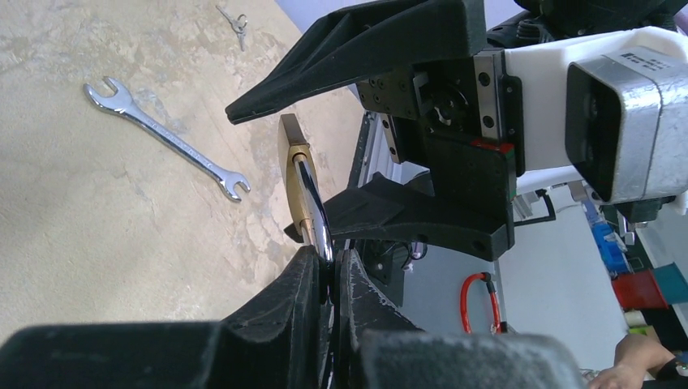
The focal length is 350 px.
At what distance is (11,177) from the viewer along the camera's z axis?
0.789 feet

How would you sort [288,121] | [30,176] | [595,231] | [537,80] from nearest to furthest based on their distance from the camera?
[537,80]
[288,121]
[30,176]
[595,231]

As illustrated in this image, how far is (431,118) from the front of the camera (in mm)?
185

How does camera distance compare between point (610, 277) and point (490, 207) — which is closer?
point (490, 207)

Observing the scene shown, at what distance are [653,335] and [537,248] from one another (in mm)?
853

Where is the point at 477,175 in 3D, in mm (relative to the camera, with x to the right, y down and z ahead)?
(64, -10, 173)

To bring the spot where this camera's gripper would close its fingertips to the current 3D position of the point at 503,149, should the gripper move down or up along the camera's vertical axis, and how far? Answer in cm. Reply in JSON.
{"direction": "up", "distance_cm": 4.5}

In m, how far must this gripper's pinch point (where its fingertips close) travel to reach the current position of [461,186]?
0.082

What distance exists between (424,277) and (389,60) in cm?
55.4

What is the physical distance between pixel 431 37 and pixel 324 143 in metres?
0.432

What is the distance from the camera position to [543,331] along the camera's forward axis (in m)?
2.385

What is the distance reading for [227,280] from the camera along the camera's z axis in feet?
1.121

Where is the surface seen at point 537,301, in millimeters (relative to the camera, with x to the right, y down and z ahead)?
(1373, 765, 2527)

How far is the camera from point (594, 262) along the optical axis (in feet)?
8.188

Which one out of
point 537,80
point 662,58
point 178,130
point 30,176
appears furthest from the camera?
point 178,130

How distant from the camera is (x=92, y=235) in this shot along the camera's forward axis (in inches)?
10.49

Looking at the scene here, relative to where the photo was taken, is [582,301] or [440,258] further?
[582,301]

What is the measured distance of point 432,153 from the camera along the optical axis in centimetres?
19.0

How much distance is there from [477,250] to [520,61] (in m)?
0.092

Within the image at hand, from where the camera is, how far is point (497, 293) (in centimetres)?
89.7

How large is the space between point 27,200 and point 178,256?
11.3 cm

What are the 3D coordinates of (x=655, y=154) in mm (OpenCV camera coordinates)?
(95, -13, 107)

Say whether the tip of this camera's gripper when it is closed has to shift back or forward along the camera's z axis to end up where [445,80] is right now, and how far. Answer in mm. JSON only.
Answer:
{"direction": "forward", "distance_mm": 21}

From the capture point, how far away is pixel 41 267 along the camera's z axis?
0.236 metres

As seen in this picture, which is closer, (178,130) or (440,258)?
(178,130)

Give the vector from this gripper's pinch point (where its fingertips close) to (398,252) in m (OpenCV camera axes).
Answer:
(0.092, 0.071, 0.444)

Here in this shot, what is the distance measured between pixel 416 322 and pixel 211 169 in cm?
40.2
